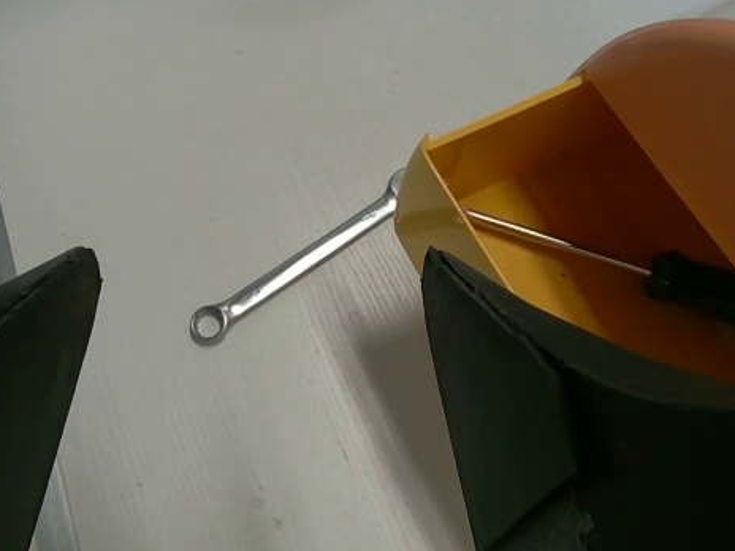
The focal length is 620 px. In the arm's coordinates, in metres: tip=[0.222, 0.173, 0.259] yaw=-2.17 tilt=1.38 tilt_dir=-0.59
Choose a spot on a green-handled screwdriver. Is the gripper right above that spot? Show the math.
Green-handled screwdriver: pixel (677, 279)
Spot straight below the gripper: (283, 420)
Offset right in the image ~ 0.178 m
Offset up in the image ~ 0.043 m
Image right, in the arm's axes = (cos(yaw), sin(yaw)) = (cos(-2.17), sin(-2.17)) = (-0.564, -0.826)
Image up, in the arm's axes = (-sin(yaw), cos(yaw)) = (0.826, -0.564)
Move = offset right * image right + offset up * image up = 0.178 * (-0.564, -0.826) + 0.043 * (0.826, -0.564) = (-0.065, -0.171) m
New position = tip + move = (0.222, 0.173) + (-0.065, -0.171) = (0.157, 0.002) m
Distance to move = sqrt((-0.065)**2 + (-0.171)**2) = 0.183 m
Lined up (within 0.02 m)? 0.183 >= 0.02, so no
